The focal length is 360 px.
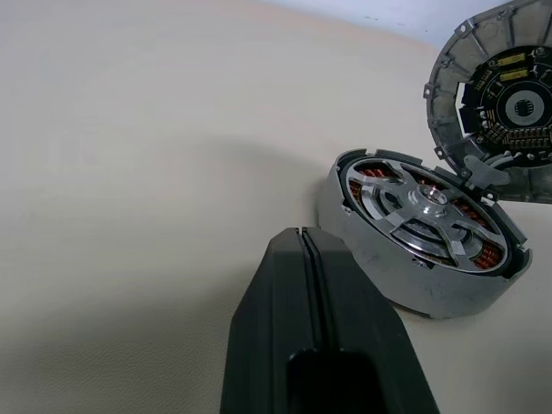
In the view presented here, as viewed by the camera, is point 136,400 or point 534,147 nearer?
point 136,400

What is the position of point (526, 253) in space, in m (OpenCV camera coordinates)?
(0.109, 0.020, 0.157)

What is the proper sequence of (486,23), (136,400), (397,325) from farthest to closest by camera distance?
1. (486,23)
2. (136,400)
3. (397,325)

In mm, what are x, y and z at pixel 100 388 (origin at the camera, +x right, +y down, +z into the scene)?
(-47, 48, 94)

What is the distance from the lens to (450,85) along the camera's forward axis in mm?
155

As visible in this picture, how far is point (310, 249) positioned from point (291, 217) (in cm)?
9.6

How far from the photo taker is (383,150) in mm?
189

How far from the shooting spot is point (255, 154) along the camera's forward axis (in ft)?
0.683

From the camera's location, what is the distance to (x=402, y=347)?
0.200 ft

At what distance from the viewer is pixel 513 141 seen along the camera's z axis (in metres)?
0.147

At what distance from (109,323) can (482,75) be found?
6.49 inches

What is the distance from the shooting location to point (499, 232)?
0.158 m

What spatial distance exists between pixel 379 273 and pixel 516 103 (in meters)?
0.086

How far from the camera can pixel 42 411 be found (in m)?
0.087

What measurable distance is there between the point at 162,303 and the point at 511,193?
0.148 meters

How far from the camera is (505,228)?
16.3 centimetres

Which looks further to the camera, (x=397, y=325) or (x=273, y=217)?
(x=273, y=217)

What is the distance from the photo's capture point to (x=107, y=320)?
0.354 feet

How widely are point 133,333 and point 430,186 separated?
14.2cm

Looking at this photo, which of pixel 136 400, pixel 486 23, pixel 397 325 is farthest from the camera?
pixel 486 23

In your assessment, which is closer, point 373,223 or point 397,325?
point 397,325

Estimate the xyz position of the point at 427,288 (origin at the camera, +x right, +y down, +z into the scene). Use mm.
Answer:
(57, 31, 136)
